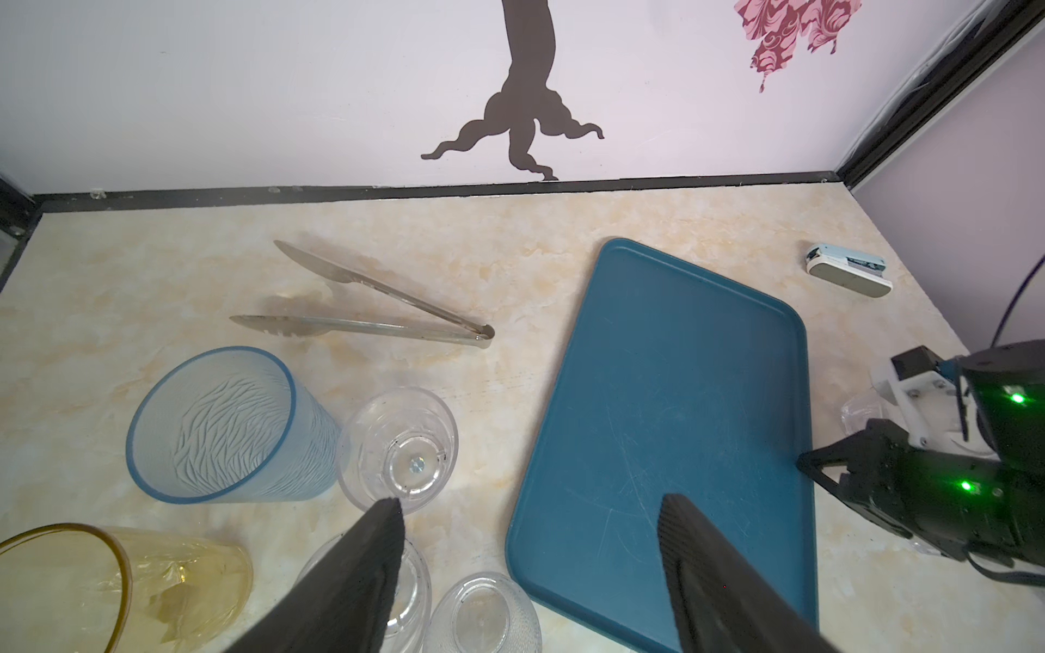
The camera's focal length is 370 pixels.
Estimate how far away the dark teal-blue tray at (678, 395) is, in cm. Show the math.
Actual span: about 28.1 cm
Opposite edges: (543, 417), (814, 504)
Apparent span = sqrt((814 - 543)^2 + (504 - 417)^2) = 285 px
Depth = focal length * actual span / apparent span = 370 * 28.1 / 285 = 36.5 cm
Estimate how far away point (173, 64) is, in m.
0.348
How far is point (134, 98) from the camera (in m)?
0.362
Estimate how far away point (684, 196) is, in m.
0.547
